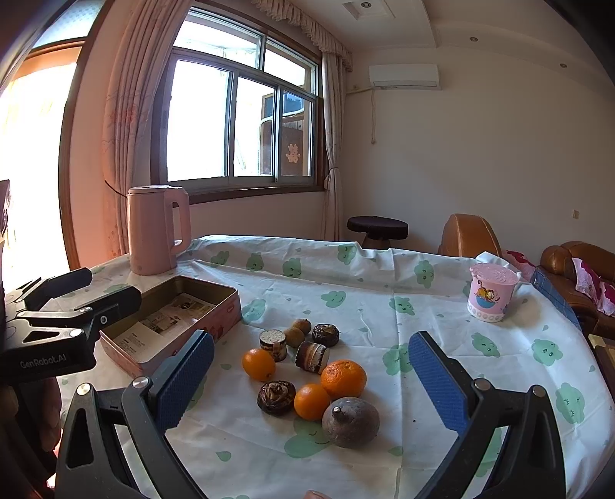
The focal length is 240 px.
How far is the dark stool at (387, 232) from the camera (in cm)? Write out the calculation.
True size ≈ 49.3 cm
Endpoints: (355, 231), (408, 233)
Size in pixels = sqrt((408 - 355)^2 + (233 - 231)^2) = 53 px
Depth = focal length * true size / size in pixels = 240 * 49.3 / 53 = 223.2 cm
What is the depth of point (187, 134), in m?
1.188
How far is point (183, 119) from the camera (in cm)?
111.7
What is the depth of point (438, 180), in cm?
208.0
